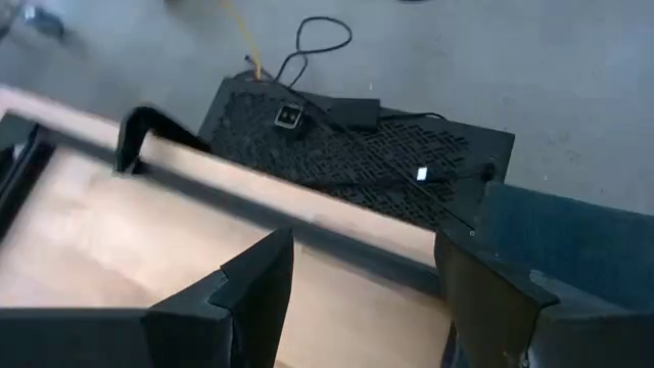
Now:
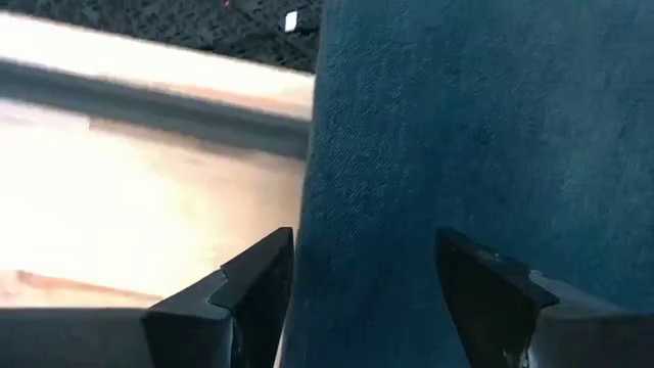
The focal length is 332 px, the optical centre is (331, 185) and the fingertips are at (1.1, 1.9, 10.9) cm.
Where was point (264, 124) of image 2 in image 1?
[411, 266]
